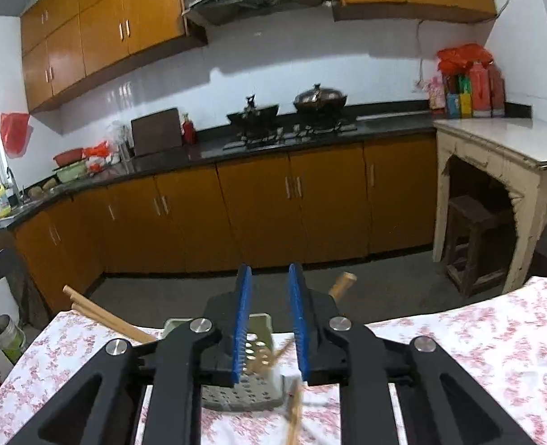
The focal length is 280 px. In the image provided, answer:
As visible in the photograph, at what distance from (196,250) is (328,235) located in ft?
2.594

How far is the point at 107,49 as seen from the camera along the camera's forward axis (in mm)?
1306

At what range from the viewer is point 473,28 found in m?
1.274

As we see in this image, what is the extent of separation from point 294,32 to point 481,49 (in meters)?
1.341

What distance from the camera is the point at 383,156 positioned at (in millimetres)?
1287

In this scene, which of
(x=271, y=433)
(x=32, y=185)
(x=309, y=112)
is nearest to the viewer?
(x=271, y=433)

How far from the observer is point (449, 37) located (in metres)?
1.370

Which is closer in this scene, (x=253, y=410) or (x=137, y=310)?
(x=253, y=410)

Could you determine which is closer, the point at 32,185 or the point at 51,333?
the point at 51,333

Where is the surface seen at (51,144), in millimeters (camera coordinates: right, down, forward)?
(-2038, -667, 1863)

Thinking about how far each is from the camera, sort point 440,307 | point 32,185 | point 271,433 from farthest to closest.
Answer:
point 32,185
point 440,307
point 271,433

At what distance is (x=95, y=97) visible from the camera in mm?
1814

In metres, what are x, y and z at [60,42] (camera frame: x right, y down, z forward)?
(-1.604, -1.303, 1.262)

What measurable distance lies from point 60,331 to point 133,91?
190.4 centimetres

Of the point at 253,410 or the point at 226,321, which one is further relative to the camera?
the point at 253,410

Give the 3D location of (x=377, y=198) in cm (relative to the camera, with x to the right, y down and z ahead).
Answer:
(55.1, -12.0, 139.3)

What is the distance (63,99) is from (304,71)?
2007 millimetres

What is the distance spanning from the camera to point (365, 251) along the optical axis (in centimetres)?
155.7

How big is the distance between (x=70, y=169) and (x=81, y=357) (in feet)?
6.445

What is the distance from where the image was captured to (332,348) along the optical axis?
0.243 ft

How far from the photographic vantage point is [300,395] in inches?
13.52

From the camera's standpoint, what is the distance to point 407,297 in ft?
4.088

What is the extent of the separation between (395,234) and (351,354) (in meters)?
1.572
